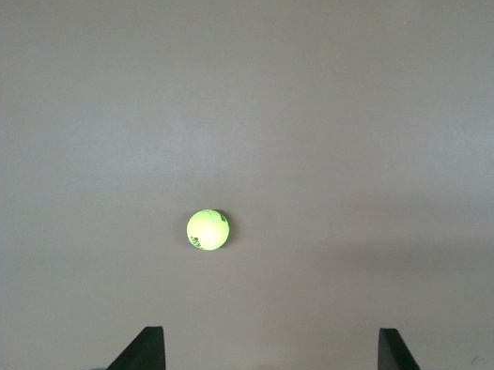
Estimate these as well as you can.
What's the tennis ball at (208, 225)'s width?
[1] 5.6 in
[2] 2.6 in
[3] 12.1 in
2
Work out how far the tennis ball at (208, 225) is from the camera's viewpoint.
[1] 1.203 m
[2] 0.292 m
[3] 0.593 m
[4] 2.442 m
3
